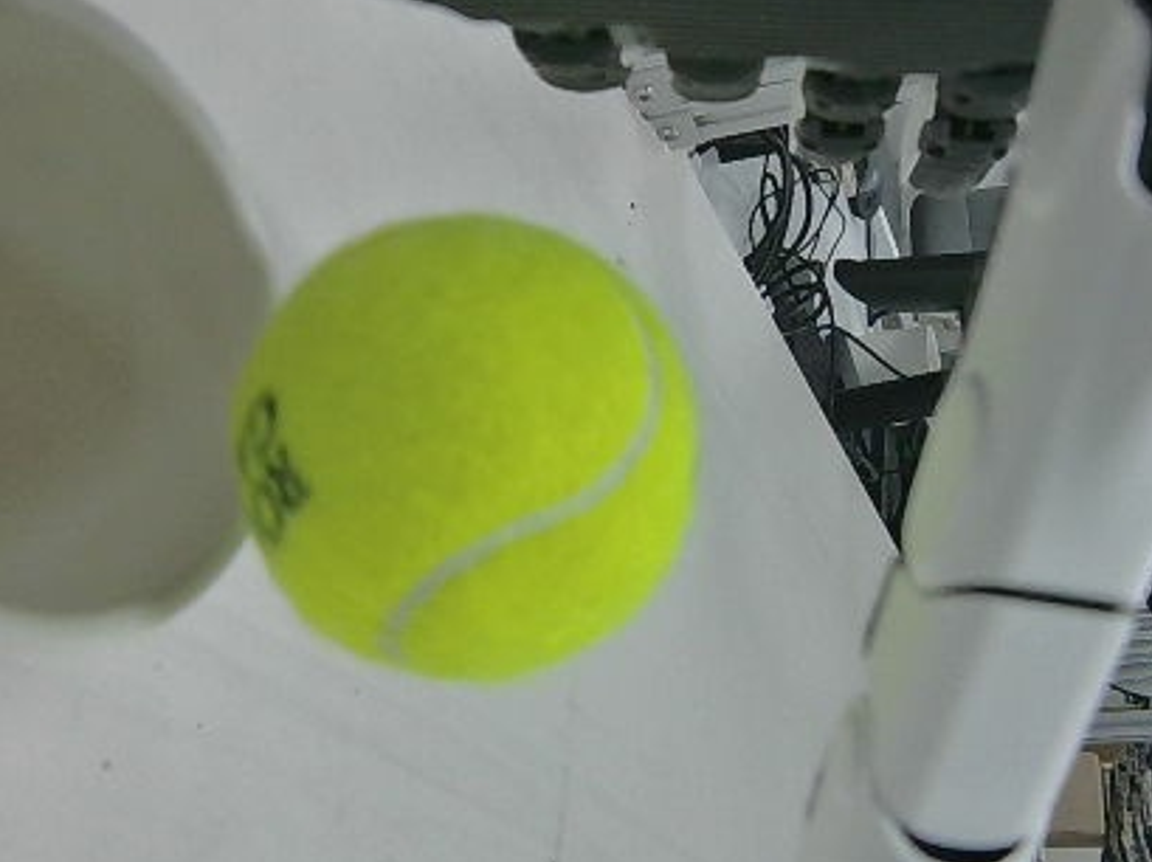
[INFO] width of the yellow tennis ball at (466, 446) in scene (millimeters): 58
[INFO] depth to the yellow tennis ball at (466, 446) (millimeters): 150
